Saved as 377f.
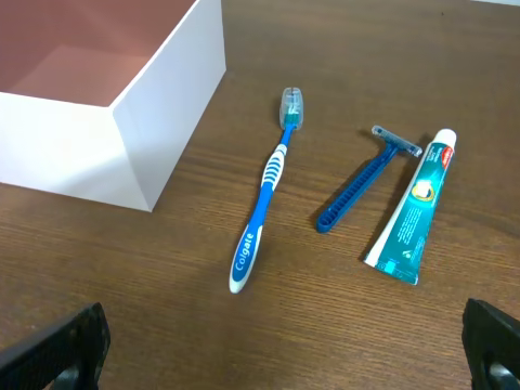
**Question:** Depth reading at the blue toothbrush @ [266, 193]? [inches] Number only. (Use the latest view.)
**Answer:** 10.2

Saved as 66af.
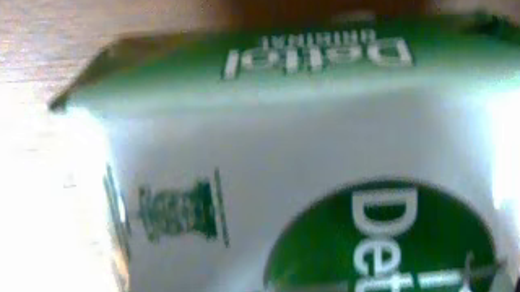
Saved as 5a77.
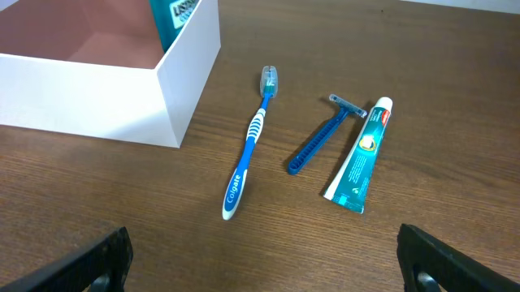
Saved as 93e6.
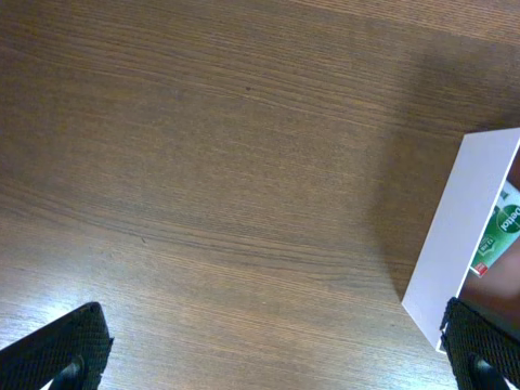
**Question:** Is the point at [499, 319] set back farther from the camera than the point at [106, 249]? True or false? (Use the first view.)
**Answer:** False

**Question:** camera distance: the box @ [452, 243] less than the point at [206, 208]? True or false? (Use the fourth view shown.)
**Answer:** True

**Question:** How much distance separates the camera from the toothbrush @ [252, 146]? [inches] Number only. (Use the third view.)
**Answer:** 10.2

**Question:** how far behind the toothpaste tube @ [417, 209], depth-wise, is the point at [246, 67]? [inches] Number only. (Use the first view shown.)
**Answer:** 5.4

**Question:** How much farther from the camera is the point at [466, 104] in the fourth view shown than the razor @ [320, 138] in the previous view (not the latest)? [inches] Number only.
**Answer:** 2.7

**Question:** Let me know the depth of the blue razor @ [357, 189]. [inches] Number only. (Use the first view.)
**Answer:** 10.5

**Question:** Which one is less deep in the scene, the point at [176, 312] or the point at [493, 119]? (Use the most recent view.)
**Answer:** point at [493, 119]

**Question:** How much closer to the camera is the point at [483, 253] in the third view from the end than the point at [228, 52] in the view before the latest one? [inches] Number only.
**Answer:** 12.3

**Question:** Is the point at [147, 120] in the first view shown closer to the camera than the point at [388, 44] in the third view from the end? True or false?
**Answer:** False

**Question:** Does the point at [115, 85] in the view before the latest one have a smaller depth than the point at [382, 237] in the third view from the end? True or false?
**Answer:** False

